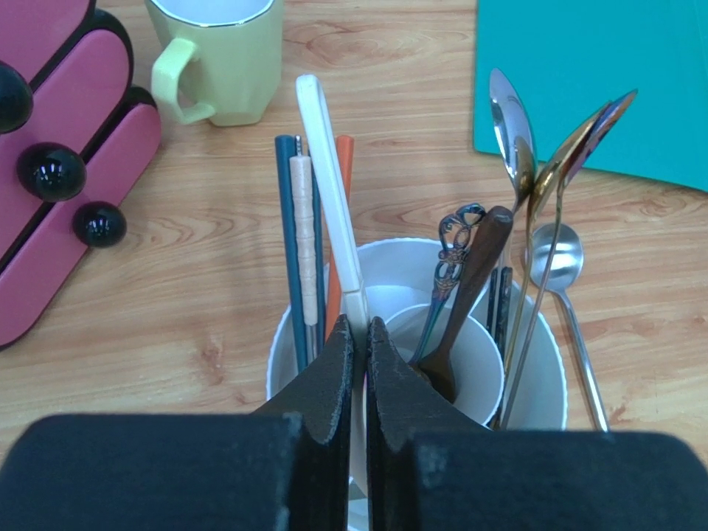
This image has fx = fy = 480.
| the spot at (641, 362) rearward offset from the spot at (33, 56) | 12.3 cm |
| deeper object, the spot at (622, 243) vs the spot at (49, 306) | the spot at (622, 243) |
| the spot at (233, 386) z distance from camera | 31.3 cm |
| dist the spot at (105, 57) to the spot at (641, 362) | 41.0 cm |
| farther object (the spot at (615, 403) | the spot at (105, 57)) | the spot at (615, 403) |
